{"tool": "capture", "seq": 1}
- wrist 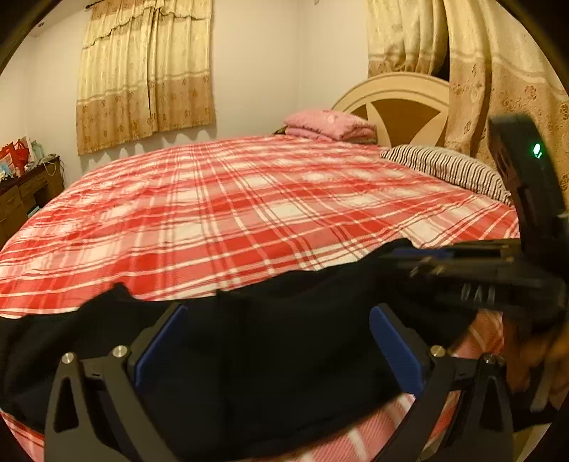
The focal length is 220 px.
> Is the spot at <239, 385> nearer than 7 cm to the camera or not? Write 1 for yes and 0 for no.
0
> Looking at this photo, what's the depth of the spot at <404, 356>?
Approximately 6.4 cm
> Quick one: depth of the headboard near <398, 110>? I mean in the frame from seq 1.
Approximately 104.7 cm
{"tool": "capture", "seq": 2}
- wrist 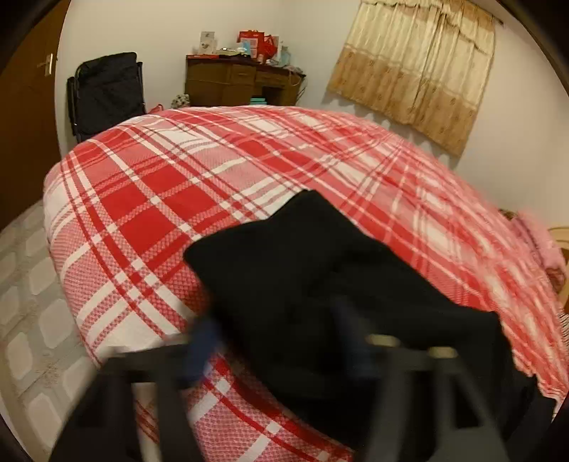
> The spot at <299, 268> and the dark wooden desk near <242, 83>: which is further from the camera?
The dark wooden desk near <242, 83>
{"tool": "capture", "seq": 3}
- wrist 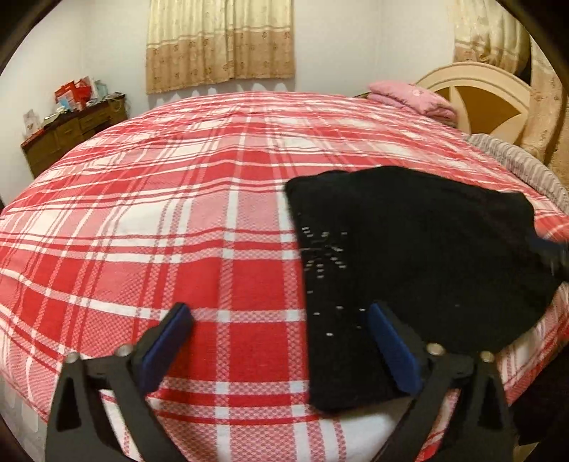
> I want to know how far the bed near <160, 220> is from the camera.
Approximately 15.7 cm
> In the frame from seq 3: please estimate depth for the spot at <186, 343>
Approximately 10.1 cm
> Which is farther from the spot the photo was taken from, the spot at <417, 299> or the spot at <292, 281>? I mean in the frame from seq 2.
The spot at <417, 299>
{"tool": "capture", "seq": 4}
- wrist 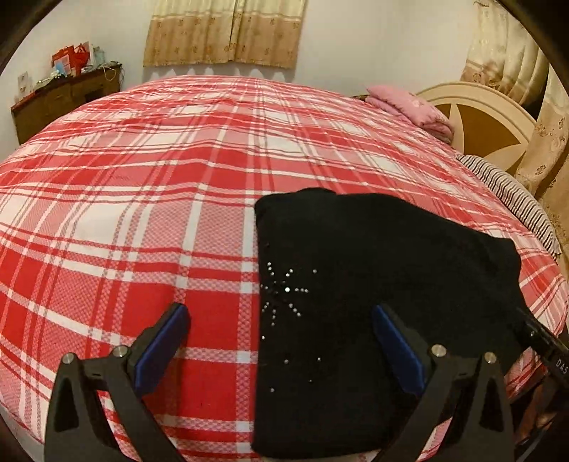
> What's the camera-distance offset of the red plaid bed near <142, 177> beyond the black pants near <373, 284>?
Approximately 6.1 cm
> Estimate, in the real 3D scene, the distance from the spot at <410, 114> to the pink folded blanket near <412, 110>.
Approximately 3.8 cm
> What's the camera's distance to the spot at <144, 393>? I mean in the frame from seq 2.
Approximately 7.3 cm
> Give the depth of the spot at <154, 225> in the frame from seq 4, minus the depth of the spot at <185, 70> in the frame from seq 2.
-123.1 cm
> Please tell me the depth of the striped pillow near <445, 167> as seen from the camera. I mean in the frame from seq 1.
Approximately 63.5 cm
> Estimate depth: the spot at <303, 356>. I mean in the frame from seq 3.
Approximately 10.1 cm
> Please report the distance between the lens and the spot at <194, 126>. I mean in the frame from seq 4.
Approximately 27.1 cm
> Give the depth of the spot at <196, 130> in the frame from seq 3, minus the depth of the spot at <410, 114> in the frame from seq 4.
-55.1 cm
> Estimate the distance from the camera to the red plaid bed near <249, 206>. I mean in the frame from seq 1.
Approximately 38.8 cm
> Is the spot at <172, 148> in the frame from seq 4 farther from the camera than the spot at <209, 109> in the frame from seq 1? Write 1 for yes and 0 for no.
0
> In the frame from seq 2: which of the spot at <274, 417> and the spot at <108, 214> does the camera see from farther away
The spot at <108, 214>
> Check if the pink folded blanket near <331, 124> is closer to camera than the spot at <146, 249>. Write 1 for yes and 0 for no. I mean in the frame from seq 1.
0
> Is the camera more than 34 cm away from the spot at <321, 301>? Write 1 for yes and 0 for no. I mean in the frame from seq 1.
0
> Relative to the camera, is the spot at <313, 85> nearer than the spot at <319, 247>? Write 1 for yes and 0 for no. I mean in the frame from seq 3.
0
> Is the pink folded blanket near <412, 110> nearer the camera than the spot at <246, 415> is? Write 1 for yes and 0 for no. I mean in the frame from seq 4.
0
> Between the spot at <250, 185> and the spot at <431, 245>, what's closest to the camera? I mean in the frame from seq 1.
The spot at <431, 245>
